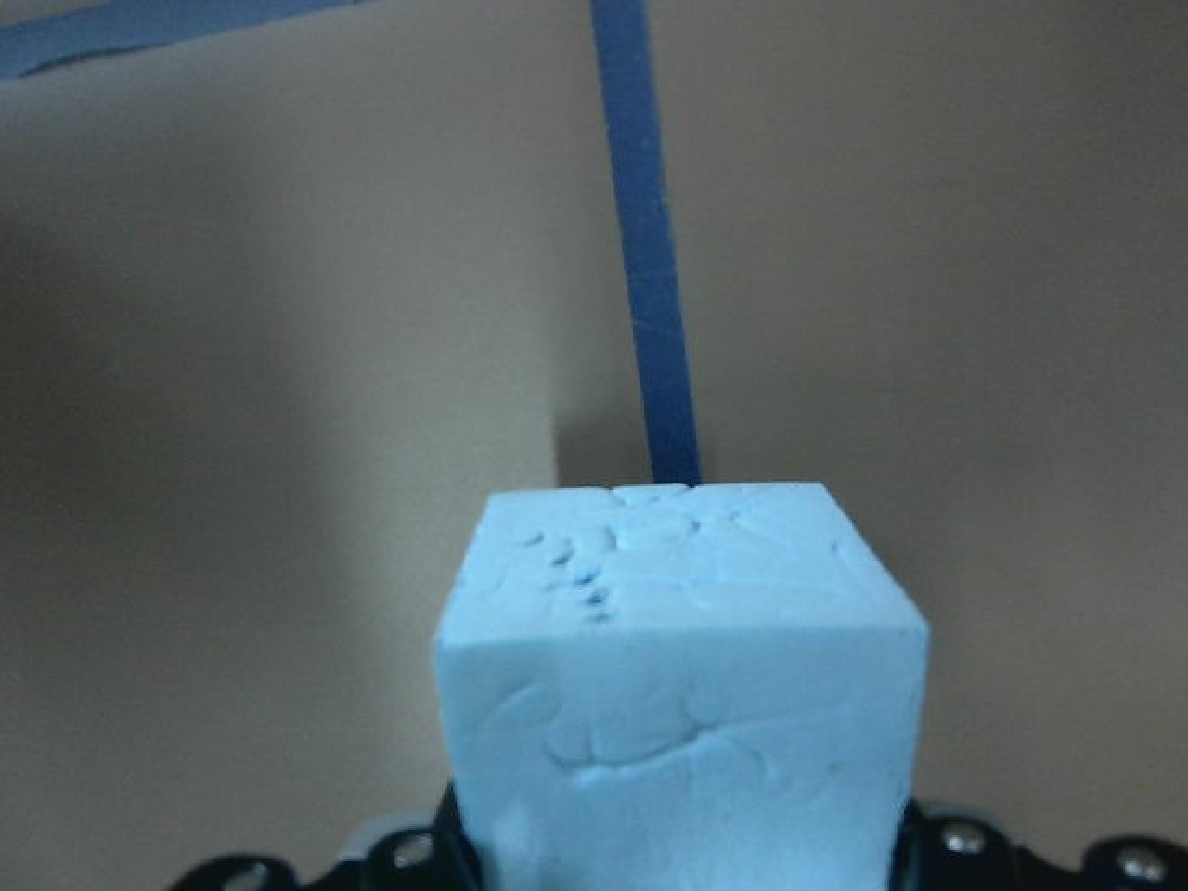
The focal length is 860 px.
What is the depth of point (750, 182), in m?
0.164
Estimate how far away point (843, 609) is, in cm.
11.0
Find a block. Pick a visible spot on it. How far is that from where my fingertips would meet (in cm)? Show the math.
Where the fingertips would meet: at (661, 756), depth ~ 16.0 cm
Block: at (678, 669), depth ~ 10.6 cm
Forward = object depth - fingertip depth = 10.6 - 16.0 = -5.4 cm
Right of the fingertips ~ -0.2 cm
Down from the fingertips ~ -3.0 cm
Total distance = sqrt(forward**2 + right**2 + down**2) = sqrt((-5.4)**2 + (-0.2)**2 + (-3.0)**2) = 6.2 cm
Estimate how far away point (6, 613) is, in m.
0.206
